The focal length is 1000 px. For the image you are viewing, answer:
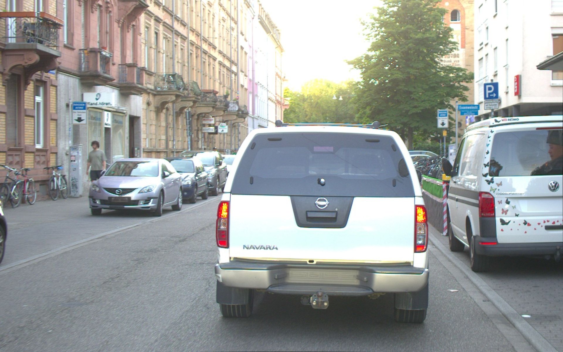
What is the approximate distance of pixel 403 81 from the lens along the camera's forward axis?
60.1 m

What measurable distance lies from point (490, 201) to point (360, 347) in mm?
4829

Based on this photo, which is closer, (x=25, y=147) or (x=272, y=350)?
(x=272, y=350)

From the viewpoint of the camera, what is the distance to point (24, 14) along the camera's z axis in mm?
27341

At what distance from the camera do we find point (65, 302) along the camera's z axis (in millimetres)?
10338

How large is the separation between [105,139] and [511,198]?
22.0 m

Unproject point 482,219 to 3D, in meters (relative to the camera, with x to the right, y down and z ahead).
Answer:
(2.59, 0.59, 12.81)

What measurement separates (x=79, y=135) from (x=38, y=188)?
13.2 feet

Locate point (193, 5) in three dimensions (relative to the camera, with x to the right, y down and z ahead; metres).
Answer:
(-4.99, -9.65, 58.50)

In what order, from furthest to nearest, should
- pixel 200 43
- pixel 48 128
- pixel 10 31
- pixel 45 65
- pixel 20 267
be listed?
pixel 200 43, pixel 48 128, pixel 45 65, pixel 10 31, pixel 20 267

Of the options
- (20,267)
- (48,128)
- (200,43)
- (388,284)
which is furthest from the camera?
(200,43)

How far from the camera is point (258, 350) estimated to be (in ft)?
25.8

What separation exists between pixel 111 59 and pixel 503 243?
26.4m

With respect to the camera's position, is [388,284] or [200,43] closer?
[388,284]

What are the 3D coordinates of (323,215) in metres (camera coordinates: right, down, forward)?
(0.34, 0.34, 7.88)

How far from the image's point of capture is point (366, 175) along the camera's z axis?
9.33 metres

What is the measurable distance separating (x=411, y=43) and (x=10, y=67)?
125 ft

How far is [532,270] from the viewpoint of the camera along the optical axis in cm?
1255

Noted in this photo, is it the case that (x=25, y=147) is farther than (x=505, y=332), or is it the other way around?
(x=25, y=147)

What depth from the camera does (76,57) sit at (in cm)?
3393

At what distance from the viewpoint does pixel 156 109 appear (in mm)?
48152

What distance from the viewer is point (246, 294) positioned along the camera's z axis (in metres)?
7.84

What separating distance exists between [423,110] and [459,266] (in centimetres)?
4650
